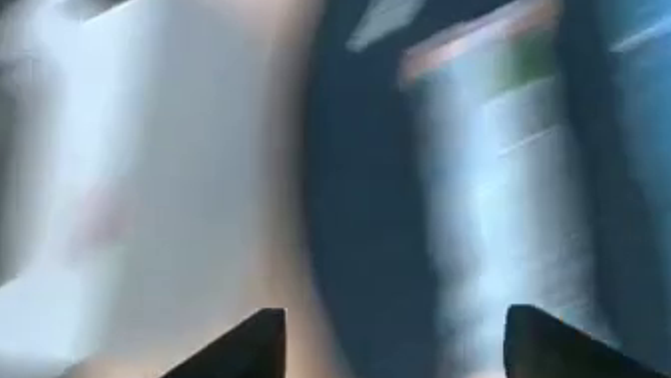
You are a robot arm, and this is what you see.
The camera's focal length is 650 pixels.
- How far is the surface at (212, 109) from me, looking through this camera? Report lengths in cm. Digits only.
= 28.2
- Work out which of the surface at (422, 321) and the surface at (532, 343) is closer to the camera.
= surface at (532, 343)
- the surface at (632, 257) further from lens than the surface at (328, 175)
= No.
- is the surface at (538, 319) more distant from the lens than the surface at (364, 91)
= No.
